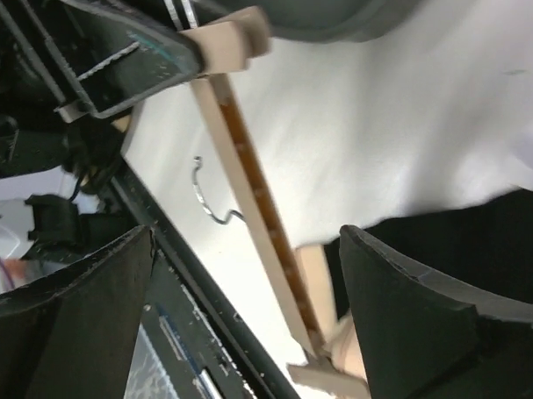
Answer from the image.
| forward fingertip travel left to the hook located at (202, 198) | 19.9 cm. |
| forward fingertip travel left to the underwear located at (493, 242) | 4.0 cm. |
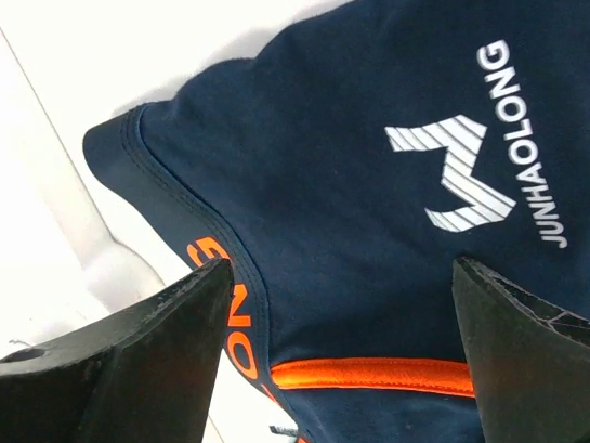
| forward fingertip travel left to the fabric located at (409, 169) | 1.1 cm. |
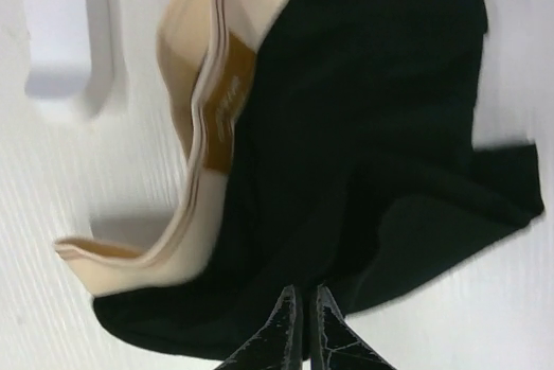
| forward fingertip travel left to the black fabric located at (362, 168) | 7.3 cm. |
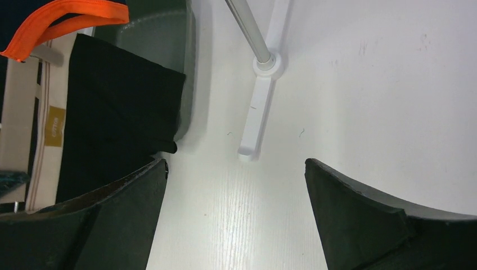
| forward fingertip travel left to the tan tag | 14.5 cm. |
